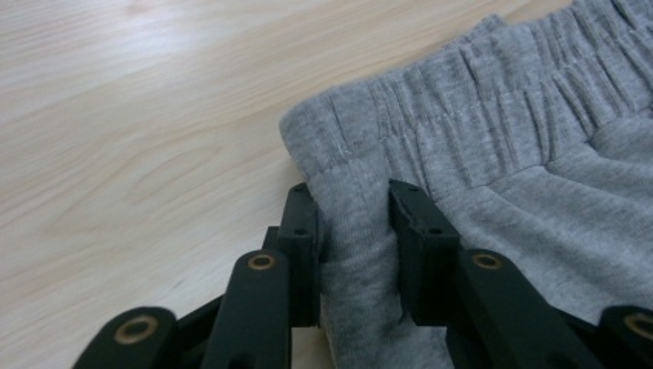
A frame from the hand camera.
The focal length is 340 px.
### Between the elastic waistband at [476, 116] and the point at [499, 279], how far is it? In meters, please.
~0.097m

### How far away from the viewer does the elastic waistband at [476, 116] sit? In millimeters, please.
~144mm

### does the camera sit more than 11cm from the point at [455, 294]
no

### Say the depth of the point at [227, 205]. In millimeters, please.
~125mm

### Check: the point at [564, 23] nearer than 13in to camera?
yes

